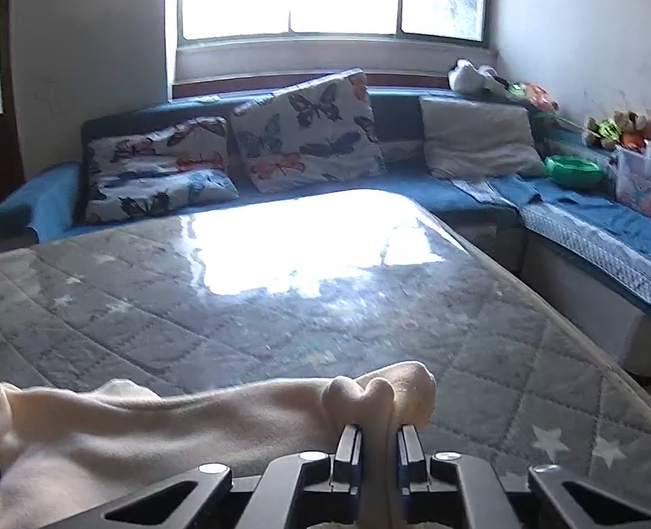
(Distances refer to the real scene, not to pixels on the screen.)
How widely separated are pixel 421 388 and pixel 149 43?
7.164 feet

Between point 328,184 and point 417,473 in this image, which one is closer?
point 417,473

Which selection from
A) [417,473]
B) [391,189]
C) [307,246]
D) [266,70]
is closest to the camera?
[417,473]

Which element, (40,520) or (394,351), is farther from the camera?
(394,351)

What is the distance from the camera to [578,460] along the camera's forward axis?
0.202 metres

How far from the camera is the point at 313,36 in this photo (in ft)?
8.376

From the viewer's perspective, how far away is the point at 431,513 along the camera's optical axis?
3.35 inches

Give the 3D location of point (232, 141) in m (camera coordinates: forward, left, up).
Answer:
(1.892, 0.406, 0.532)

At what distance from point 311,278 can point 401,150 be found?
5.992ft

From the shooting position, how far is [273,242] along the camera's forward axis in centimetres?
47.7

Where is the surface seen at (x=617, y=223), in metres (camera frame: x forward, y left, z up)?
(1.424, -1.055, 0.184)

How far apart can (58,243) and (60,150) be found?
5.565 ft

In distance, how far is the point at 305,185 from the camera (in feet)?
6.066

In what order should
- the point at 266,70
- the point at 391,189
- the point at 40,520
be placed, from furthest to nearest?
the point at 266,70
the point at 391,189
the point at 40,520

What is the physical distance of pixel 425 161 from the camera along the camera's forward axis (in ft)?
6.822

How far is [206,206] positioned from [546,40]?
215.1 centimetres

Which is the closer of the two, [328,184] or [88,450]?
[88,450]

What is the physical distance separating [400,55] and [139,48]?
1.583 m

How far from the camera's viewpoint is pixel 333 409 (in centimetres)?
14.6

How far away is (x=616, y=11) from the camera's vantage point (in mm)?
1692

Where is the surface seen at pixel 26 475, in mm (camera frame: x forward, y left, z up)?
(177, 157, -99)

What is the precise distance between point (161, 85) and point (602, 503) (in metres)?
2.222

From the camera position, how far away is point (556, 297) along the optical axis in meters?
1.487
